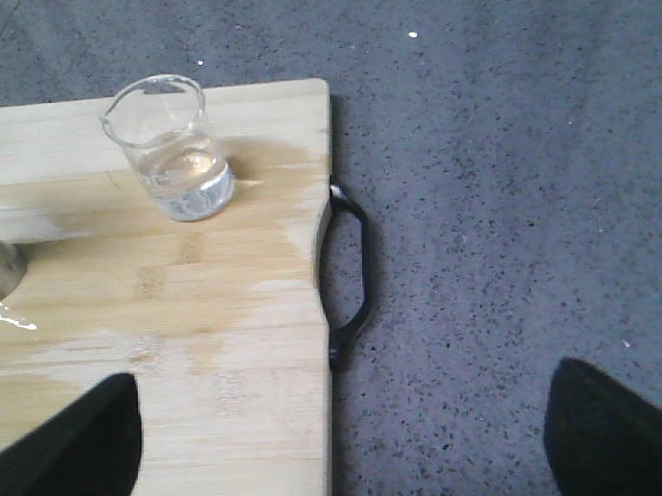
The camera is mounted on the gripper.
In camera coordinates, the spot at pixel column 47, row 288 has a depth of 30.3 cm.
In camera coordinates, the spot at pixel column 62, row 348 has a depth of 28.0 cm.
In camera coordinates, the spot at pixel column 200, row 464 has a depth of 23.9 cm.
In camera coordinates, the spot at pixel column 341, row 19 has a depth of 43.8 cm.
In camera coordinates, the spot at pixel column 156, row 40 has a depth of 45.2 cm.
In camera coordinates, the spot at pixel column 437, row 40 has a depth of 40.9 cm.
